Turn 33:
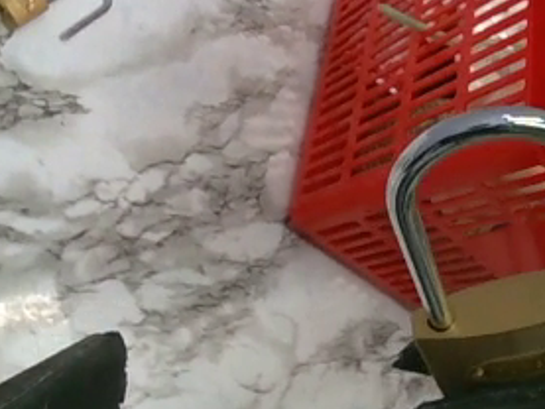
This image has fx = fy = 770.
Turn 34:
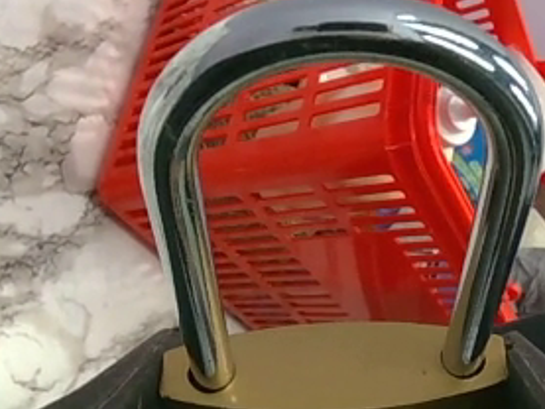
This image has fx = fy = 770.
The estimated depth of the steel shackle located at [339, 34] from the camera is 84 millimetres.
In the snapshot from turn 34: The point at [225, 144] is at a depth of 446 millimetres.
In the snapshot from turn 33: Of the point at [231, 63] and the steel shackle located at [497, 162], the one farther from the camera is the point at [231, 63].
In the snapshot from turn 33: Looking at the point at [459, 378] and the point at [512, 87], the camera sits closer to the point at [459, 378].
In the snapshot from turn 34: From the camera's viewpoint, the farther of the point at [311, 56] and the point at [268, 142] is the point at [268, 142].
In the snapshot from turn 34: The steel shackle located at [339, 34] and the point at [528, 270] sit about 583 millimetres from each other.
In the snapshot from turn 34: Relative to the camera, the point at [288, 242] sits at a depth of 486 millimetres.
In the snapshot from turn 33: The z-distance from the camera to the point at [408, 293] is 610 millimetres.
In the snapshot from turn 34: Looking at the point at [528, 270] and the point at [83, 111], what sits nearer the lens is the point at [83, 111].
